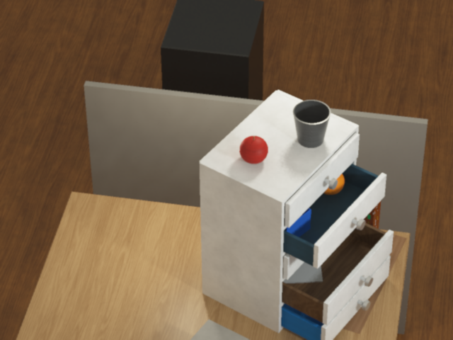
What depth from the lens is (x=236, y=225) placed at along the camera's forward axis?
359.3 centimetres

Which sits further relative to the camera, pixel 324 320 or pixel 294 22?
pixel 294 22

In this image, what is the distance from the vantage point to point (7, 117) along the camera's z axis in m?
5.34

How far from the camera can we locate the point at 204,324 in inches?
143.59

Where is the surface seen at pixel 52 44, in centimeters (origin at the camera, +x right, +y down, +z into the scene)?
(-64.4, -46.1, 565.2)

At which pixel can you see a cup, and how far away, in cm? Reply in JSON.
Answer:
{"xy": [311, 122], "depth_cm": 360.9}

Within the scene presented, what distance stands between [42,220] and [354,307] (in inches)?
60.17

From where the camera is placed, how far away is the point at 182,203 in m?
4.39

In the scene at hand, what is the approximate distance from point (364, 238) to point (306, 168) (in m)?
0.38

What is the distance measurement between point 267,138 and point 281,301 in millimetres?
396

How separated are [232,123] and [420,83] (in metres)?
1.50

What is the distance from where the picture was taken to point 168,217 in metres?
4.04

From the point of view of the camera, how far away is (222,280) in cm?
375.4

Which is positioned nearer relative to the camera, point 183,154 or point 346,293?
point 346,293

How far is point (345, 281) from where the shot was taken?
363.2cm

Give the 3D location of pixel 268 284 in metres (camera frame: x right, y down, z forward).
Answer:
(0.100, 0.273, 3.650)

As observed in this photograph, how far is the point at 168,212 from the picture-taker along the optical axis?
159.72 inches

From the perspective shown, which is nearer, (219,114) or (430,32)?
(219,114)
